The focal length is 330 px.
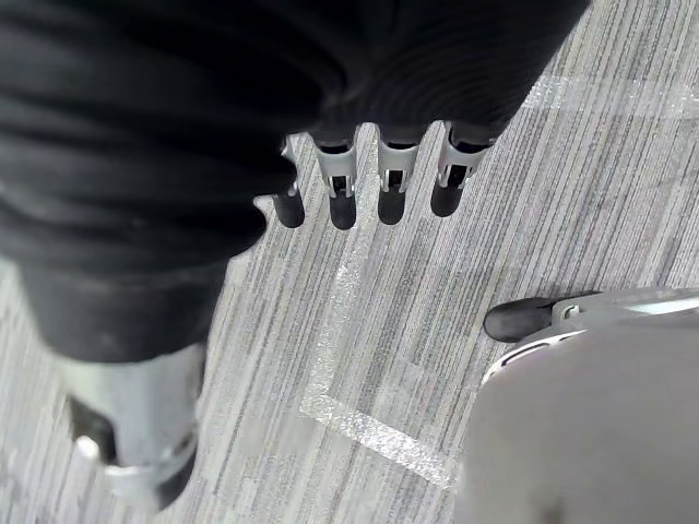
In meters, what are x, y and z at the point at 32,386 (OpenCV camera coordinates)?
(-0.987, 0.359, 1.043)

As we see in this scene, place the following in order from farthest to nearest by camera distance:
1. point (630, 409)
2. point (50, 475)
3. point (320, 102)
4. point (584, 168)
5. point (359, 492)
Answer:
point (50, 475), point (359, 492), point (584, 168), point (630, 409), point (320, 102)

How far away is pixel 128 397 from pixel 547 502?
0.15 metres

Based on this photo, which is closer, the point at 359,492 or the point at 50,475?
the point at 359,492

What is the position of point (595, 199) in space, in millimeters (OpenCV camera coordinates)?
(384, -114, 496)

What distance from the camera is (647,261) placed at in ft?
1.55

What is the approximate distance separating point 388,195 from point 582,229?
0.48m

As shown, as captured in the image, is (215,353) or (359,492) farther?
(215,353)

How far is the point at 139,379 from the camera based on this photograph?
0.06 metres

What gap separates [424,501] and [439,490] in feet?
0.12

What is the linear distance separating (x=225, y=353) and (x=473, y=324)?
0.53 metres

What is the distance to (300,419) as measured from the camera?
671 millimetres

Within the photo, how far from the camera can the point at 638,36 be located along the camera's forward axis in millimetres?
478

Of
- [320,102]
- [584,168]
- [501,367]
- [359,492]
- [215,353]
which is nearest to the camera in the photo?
[320,102]

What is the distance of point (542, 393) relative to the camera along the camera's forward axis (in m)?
0.16

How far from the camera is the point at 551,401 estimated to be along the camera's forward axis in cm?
15.6

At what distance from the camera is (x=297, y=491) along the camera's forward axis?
667 mm

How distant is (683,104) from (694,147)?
66 millimetres

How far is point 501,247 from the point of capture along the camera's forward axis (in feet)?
1.76

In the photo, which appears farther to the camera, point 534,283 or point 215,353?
point 215,353

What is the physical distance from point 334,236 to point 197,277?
59.4cm

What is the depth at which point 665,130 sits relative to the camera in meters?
0.47

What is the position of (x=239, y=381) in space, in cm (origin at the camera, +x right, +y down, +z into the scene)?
(-22.4, 23.7, 73.2)
